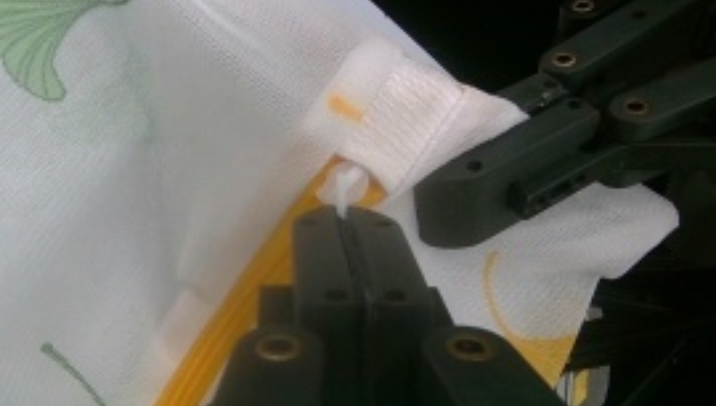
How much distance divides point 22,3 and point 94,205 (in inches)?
2.60

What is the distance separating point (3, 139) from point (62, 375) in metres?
0.067

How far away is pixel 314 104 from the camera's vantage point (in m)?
0.129

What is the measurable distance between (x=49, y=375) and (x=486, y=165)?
0.378 feet

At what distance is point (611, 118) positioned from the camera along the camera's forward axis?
164mm

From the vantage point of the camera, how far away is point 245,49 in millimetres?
133

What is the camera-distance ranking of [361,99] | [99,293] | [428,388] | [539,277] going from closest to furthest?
[428,388], [361,99], [99,293], [539,277]

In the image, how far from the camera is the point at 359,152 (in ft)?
0.427

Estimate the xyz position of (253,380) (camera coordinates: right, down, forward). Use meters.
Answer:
(-0.012, 0.020, 0.063)

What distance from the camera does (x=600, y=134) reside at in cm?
16.6

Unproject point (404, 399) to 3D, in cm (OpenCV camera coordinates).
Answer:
(0.6, 2.7, 7.8)

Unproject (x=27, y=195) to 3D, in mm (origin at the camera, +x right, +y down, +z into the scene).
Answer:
(-90, -2, 147)

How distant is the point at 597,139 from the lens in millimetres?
166

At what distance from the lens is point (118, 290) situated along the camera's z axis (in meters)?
0.152

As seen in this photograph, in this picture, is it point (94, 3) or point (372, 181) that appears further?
point (94, 3)

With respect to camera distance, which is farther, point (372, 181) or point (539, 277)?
point (539, 277)

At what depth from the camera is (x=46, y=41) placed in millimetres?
165

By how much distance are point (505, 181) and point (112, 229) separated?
10.6cm

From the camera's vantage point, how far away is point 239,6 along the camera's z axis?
0.133 m

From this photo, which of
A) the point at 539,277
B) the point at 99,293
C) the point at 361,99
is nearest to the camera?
the point at 361,99

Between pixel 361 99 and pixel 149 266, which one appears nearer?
pixel 361 99

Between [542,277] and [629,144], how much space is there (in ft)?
0.139
